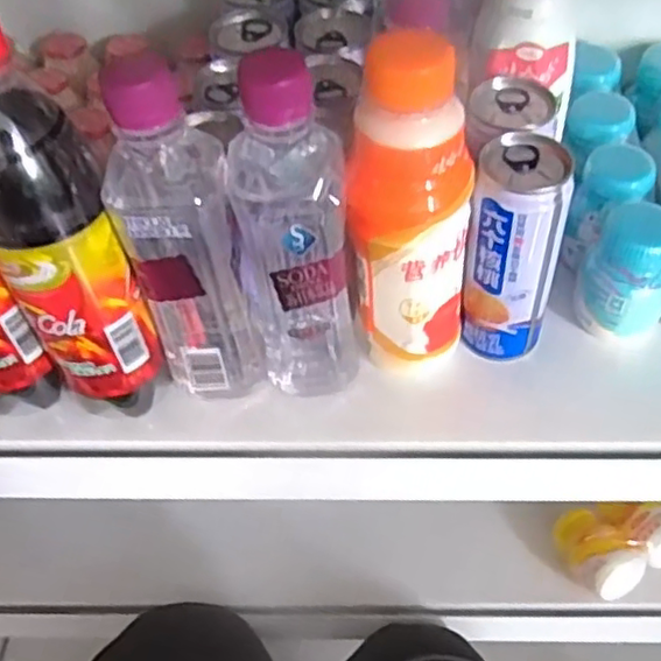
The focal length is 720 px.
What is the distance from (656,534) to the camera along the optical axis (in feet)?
1.947

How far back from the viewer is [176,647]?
1.893 ft

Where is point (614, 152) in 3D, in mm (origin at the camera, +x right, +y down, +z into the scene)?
(180, -110, 454)

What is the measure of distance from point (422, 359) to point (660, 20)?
1.135ft

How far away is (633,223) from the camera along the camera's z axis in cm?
42.2

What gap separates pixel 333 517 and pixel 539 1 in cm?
58.7

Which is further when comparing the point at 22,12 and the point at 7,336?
the point at 22,12

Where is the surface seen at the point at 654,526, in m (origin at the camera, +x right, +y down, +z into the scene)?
(0.287, 0.173, 0.597)

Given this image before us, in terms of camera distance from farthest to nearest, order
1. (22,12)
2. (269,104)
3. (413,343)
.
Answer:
(22,12)
(413,343)
(269,104)

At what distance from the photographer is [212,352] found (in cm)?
41.7

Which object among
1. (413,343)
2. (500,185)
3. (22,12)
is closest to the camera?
(500,185)

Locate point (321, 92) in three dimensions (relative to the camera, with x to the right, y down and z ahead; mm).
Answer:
(-4, -133, 431)

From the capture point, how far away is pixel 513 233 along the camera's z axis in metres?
0.377

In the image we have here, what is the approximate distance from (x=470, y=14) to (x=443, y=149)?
0.430ft

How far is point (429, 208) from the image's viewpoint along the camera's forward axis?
1.194 ft

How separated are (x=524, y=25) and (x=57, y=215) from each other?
0.268 metres

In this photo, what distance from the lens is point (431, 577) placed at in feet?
2.670

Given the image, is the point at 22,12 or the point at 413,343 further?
the point at 22,12

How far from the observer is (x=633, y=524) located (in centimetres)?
60.8

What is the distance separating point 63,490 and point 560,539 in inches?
16.80

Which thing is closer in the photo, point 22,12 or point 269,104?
point 269,104

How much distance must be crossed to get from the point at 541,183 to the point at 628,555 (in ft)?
1.231

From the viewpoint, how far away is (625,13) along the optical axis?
57.3cm
